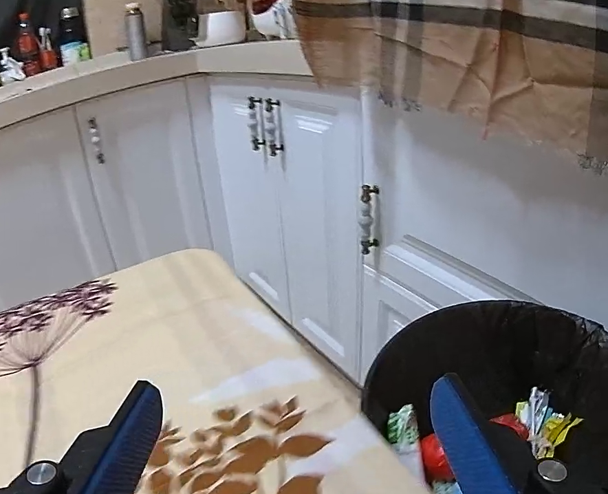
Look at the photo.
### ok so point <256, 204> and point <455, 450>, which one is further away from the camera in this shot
point <256, 204>

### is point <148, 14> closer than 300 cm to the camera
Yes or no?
yes

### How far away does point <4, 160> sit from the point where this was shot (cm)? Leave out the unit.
81.3

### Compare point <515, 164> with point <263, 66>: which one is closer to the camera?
point <515, 164>

